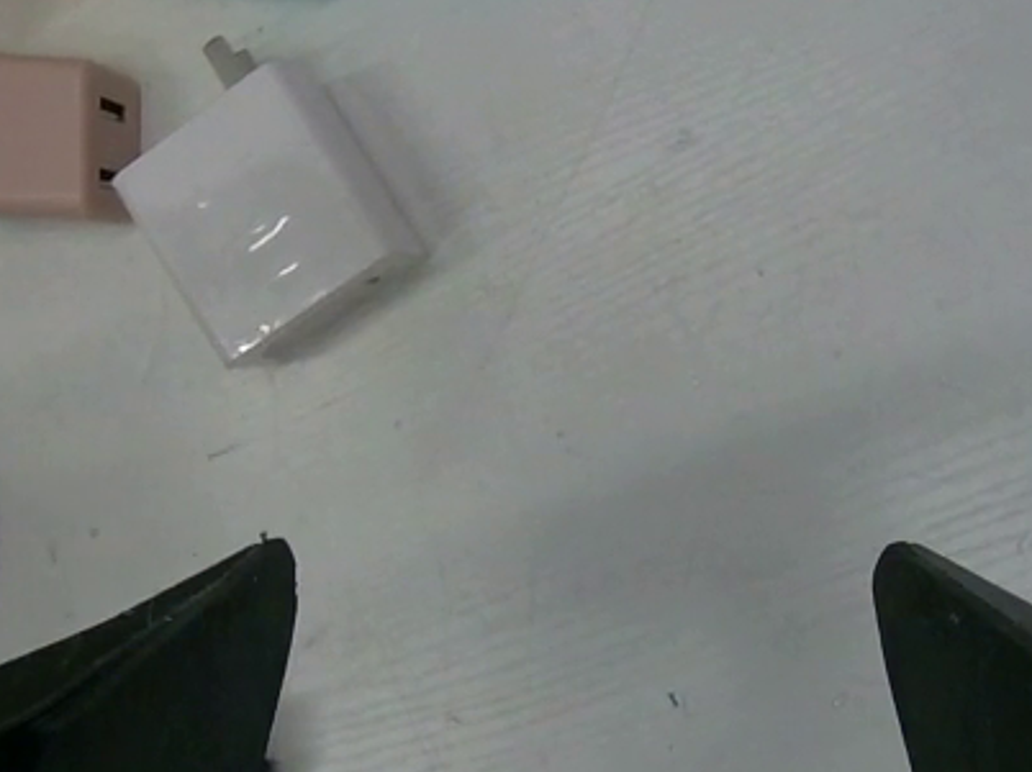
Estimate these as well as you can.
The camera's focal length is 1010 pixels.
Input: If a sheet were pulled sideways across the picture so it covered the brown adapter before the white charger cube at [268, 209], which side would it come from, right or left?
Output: left
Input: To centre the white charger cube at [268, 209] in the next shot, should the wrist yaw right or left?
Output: left
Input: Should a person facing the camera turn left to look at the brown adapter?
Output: no
